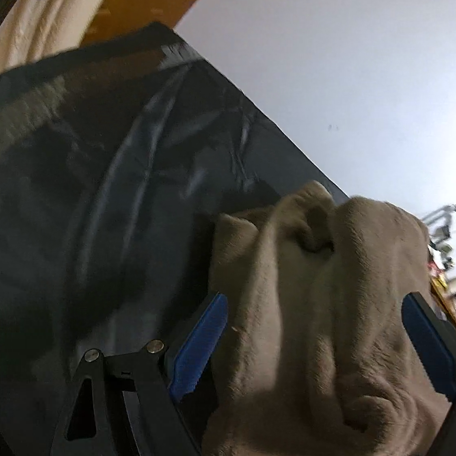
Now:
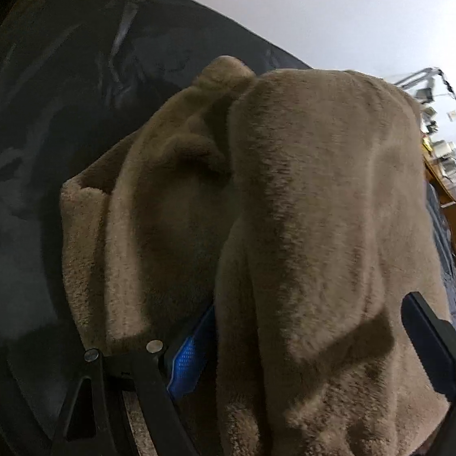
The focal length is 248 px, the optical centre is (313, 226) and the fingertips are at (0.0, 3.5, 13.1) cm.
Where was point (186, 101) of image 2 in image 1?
[295, 202]
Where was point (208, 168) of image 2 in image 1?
[304, 245]
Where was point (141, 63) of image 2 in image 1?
[255, 167]
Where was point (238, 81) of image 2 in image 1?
[324, 199]
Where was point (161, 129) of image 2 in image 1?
[286, 210]
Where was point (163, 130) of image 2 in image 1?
[287, 211]
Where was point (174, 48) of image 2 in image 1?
[273, 164]
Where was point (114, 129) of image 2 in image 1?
[244, 203]
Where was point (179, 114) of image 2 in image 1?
[293, 207]
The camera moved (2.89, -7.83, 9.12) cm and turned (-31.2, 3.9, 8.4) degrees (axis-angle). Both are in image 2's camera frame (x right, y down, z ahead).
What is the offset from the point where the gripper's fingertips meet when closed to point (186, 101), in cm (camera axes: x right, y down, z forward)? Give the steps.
Match in image 1: (295, 202)
Lens distortion: too large to triangulate
Estimated depth ≈ 12.6 cm
Right of the camera ≈ -8.0 cm
Down from the camera ≈ -7.9 cm
Offset = (right, down, depth) - fingertips = (-8.0, -7.9, 12.6) - (0.0, 3.5, 13.1) = (-8.0, -11.4, -0.5) cm
Between the fingers? no
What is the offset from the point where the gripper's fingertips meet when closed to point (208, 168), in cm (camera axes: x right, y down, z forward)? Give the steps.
Match in image 1: (304, 245)
Lens distortion: too large to triangulate
Estimated depth ≈ 13.0 cm
Right of the camera ≈ -6.0 cm
Down from the camera ≈ -3.3 cm
Offset = (right, down, depth) - fingertips = (-6.0, -3.3, 13.0) - (0.0, 3.5, 13.1) = (-6.0, -6.8, -0.1) cm
Between the fingers? no
